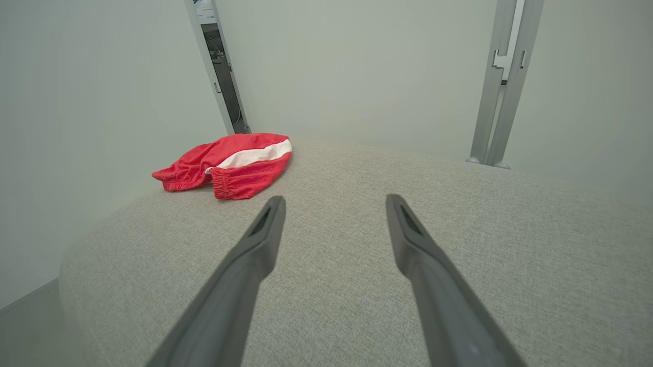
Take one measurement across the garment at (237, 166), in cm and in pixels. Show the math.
Actual size: about 23.1 cm
Endpoints: (161, 170), (287, 164)
Apparent size = sqrt((287 - 161)^2 + (170 - 164)^2) = 126 px
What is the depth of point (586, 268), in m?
0.208
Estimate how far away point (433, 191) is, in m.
0.329
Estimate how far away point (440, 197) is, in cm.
31.7
